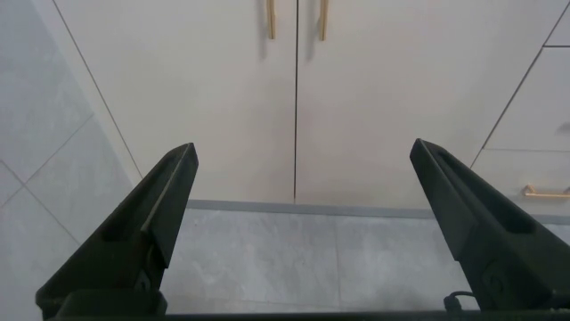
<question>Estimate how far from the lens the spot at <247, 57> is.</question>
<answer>Approx. 45.8 centimetres</answer>
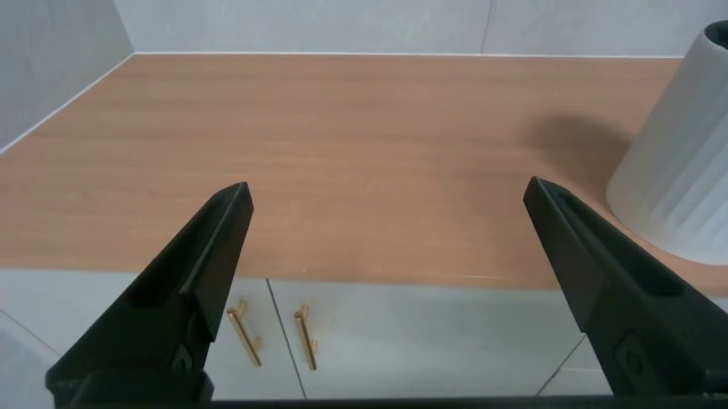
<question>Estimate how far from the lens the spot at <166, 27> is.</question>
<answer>Approx. 72.6 centimetres</answer>
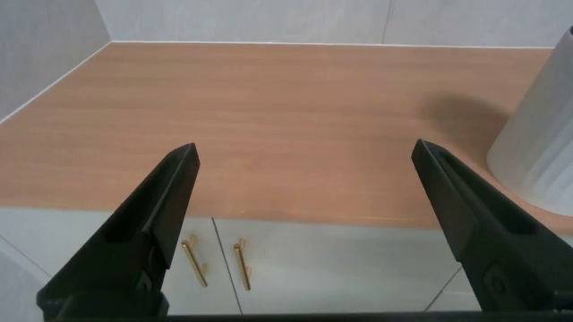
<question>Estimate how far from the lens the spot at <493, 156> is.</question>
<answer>Approx. 35.6 centimetres</answer>
